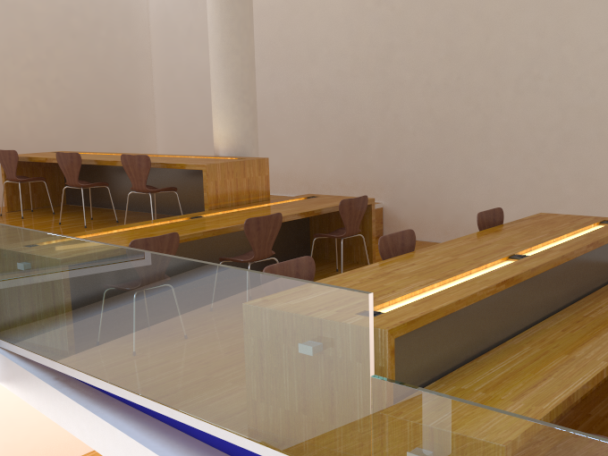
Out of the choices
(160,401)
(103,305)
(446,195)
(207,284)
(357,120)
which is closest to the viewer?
(207,284)

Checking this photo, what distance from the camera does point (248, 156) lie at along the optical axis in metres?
7.52

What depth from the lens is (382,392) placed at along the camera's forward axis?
2.92 metres

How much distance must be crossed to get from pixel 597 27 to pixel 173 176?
417 cm

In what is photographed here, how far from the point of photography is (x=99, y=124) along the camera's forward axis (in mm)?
10051

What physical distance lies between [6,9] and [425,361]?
7504 millimetres

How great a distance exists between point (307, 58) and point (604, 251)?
16.0ft

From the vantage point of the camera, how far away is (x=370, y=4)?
27.2 feet

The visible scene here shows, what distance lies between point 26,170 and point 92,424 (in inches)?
199

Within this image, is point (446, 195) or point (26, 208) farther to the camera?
point (26, 208)

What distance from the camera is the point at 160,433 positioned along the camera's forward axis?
4180 millimetres

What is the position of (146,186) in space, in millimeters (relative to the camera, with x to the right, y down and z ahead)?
(-1338, -352, 6774)

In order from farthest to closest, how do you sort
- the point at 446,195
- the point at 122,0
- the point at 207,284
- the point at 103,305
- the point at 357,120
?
the point at 122,0 → the point at 357,120 → the point at 446,195 → the point at 103,305 → the point at 207,284

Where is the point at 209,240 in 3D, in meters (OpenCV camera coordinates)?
(-0.78, 0.11, 6.55)

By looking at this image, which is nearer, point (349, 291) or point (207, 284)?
point (349, 291)

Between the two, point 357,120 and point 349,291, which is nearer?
point 349,291

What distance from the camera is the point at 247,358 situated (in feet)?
11.3

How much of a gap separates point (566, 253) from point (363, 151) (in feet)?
14.5

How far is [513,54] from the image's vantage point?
7.35 metres

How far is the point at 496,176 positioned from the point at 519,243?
3.06m

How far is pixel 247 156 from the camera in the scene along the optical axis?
7513mm

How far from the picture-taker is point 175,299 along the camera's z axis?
3762 millimetres

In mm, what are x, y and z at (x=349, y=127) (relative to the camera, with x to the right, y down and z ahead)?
(495, -1099, 8683)
